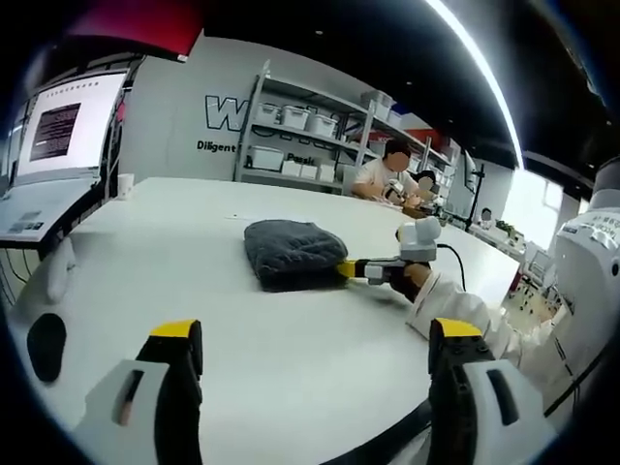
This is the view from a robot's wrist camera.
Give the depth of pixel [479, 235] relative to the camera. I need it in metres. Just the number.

2.53

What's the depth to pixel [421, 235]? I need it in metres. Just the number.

0.30

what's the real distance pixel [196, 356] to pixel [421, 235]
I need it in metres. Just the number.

0.33

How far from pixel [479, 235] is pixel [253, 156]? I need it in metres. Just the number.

3.56

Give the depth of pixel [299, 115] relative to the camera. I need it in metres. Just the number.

2.08

